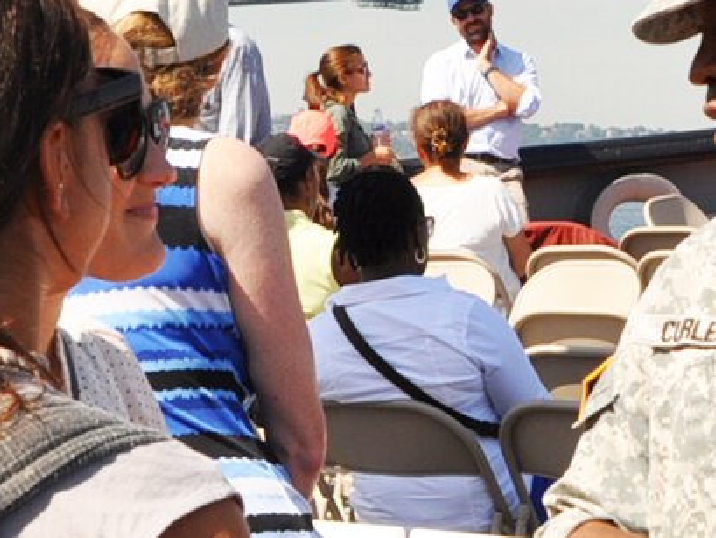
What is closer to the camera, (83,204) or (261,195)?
(83,204)

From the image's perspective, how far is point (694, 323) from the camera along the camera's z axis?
2.00 meters

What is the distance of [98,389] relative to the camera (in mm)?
2058

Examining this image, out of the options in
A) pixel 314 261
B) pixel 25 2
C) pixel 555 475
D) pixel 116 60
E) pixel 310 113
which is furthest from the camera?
pixel 310 113

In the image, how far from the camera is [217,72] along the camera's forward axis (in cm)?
338

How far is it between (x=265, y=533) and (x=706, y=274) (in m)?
1.09

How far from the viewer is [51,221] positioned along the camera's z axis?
1584 mm

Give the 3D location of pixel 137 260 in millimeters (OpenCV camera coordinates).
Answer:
(-247, -10, 2289)

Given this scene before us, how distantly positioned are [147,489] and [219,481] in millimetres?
54

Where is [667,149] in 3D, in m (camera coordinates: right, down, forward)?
(2.08, -0.80, 13.54)

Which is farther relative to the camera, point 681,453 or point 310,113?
point 310,113

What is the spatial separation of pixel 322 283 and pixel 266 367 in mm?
3220

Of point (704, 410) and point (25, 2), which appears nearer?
point (25, 2)

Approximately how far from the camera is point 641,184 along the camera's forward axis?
1261 centimetres

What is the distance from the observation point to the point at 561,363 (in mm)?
6027

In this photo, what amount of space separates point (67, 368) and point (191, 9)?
4.37ft

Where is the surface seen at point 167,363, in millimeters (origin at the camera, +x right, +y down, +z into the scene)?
(-283, 140, 3028)

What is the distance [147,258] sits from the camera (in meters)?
2.30

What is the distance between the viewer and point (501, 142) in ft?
35.2

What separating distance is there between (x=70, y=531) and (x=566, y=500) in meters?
0.77

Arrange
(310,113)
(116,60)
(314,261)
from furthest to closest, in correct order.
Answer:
1. (310,113)
2. (314,261)
3. (116,60)

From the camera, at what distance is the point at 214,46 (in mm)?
3315

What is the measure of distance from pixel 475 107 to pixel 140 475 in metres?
9.33
